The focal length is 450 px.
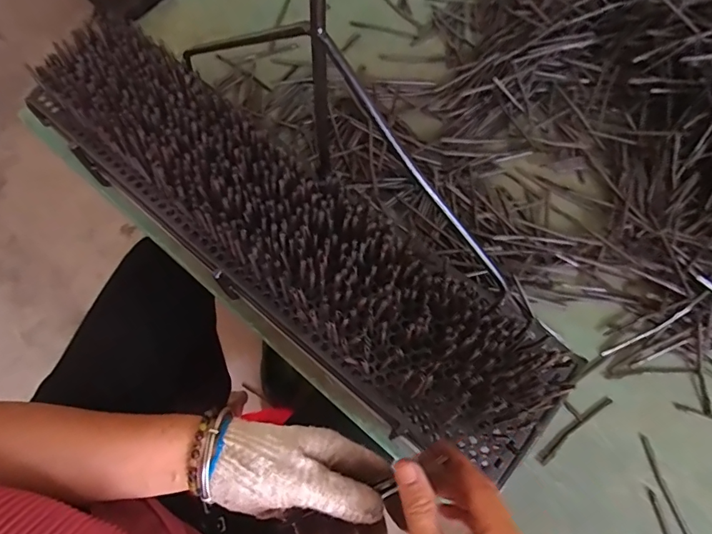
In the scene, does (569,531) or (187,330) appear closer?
(569,531)

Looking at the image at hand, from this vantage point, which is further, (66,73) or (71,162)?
(71,162)

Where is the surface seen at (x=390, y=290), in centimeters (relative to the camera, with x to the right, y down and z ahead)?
(2.7, 1.9, 36.5)

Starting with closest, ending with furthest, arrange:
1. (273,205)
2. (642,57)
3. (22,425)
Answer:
(22,425) → (273,205) → (642,57)

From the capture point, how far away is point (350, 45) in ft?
2.057

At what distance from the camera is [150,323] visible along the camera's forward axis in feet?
2.027

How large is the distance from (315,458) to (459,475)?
0.318 ft

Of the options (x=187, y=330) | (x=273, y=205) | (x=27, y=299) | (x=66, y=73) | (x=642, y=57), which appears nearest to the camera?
(x=273, y=205)

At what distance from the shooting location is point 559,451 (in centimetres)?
43.4

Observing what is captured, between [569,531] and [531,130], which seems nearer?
[569,531]

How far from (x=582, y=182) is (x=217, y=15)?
53.9 centimetres

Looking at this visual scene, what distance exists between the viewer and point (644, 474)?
43.2 centimetres

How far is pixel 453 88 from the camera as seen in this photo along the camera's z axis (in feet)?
1.942

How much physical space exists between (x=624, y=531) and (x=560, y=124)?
0.448 metres

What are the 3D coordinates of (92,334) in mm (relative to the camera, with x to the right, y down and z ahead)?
(-362, 93, 586)

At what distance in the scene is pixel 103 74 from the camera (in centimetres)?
44.4

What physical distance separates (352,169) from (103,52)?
293 mm

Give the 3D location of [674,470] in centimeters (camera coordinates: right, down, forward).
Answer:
(29.8, 19.2, 43.2)

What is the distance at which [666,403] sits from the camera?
0.455 metres

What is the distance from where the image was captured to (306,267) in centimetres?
38.1

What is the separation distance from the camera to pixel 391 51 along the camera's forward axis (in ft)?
2.051

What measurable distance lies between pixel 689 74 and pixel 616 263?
0.241 metres

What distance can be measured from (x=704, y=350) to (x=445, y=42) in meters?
0.479
